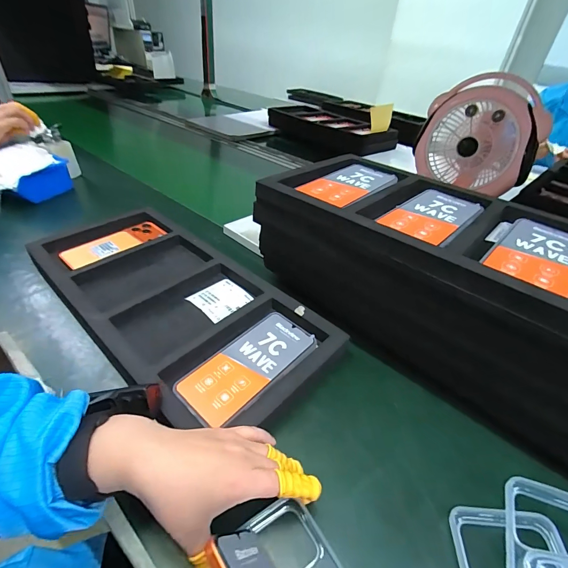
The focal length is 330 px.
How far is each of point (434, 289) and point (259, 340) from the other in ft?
0.692

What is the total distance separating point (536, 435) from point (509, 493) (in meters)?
0.074

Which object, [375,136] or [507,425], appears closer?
[507,425]

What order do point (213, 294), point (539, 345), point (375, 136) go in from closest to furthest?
1. point (539, 345)
2. point (213, 294)
3. point (375, 136)

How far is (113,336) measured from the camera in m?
0.398

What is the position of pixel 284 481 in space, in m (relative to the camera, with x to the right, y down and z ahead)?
(0.001, 0.154, 0.254)

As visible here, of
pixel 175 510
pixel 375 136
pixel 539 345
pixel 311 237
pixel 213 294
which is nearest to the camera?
pixel 175 510

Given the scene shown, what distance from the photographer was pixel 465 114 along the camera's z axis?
0.754 m

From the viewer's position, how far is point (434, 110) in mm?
778

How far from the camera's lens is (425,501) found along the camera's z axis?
29.7 centimetres

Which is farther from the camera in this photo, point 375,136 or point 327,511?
point 375,136

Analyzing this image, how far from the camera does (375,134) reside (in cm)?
113.9

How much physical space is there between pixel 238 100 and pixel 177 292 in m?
1.781

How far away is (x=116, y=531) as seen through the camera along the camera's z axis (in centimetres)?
26.9

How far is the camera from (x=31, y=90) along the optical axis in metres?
1.501

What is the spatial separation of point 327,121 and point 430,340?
45.24 inches

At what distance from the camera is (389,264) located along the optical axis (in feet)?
1.128

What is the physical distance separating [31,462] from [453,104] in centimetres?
92.5

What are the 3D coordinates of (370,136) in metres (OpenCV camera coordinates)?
(0.296, -0.501, 1.112)

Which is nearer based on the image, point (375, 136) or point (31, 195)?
point (31, 195)

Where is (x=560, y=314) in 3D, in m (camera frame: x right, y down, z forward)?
(0.217, 0.024, 0.256)

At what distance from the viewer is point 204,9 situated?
1.535 metres

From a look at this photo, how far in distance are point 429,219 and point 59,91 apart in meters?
1.883
